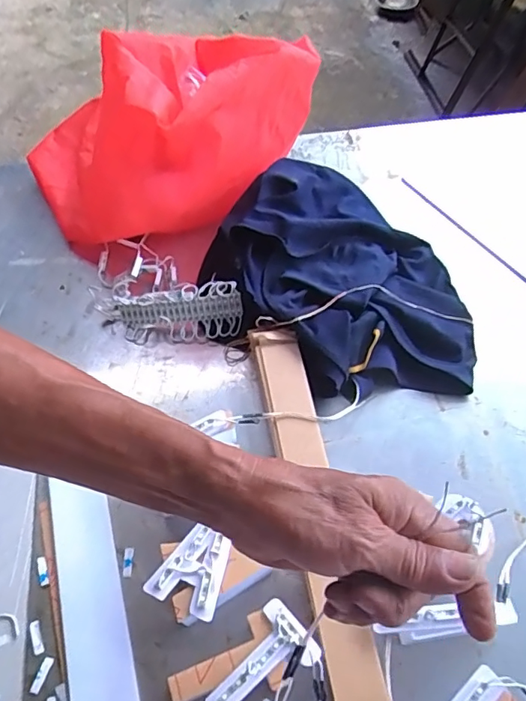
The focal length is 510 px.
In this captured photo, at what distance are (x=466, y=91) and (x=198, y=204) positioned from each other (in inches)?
94.19

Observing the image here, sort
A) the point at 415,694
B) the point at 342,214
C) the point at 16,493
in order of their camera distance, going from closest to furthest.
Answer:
the point at 415,694
the point at 16,493
the point at 342,214

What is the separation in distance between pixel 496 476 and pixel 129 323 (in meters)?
0.414

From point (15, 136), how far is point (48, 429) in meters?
2.148

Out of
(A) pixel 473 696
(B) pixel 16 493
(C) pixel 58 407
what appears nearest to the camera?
(C) pixel 58 407

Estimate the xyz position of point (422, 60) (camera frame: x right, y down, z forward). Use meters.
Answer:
(0.753, -1.363, 2.478)

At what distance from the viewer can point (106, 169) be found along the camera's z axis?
1.943 feet

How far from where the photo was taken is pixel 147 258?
2.060ft

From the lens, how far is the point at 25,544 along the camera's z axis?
448 mm

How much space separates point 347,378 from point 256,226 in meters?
0.200

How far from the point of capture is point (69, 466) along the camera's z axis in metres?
0.292

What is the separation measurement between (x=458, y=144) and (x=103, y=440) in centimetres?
77.2

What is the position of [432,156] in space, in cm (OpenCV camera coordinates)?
(27.6, -31.5, 84.7)

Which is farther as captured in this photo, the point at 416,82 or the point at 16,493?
the point at 416,82

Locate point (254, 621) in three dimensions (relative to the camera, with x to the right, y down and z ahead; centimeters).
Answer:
(-0.6, 20.5, 38.0)

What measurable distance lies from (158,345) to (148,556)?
231mm

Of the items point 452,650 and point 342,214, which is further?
point 342,214

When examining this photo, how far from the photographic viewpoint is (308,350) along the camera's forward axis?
522 millimetres

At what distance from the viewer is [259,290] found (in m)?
0.556

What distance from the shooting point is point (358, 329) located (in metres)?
0.528

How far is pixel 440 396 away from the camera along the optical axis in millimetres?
534

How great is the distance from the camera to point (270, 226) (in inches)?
22.71

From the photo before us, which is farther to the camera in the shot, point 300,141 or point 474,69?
point 474,69
